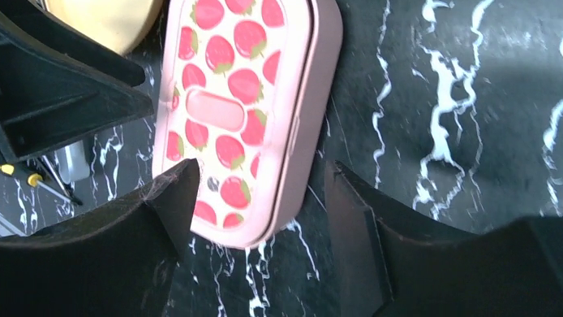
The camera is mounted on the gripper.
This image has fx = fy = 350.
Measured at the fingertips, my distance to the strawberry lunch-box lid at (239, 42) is 0.094 m.
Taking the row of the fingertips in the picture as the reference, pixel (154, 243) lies below it.
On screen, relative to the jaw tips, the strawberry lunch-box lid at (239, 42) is higher.
